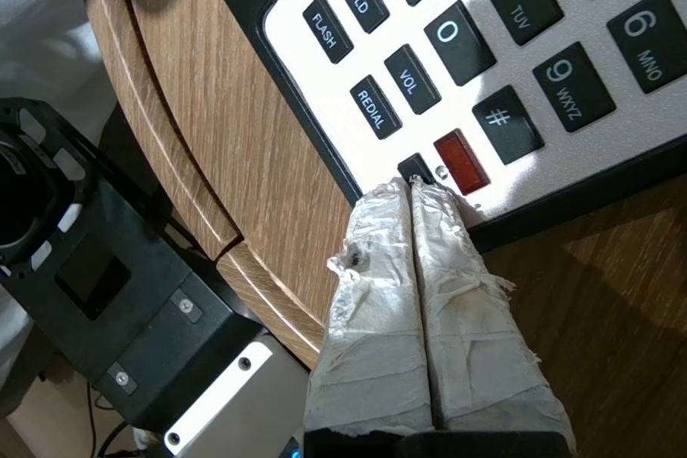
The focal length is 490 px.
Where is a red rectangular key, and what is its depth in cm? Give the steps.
Position in the image: (460, 162)
Edges: (445, 135), (476, 189)
Apparent span = sqrt((476 - 445)^2 + (189 - 135)^2) = 62 px
Real span ≈ 1.5 cm
Distance = focal length * real span / apparent span = 490 * 1.5 / 62 = 11.9 cm
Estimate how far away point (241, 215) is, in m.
0.201
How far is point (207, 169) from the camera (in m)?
0.201
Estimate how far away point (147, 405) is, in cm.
41.2
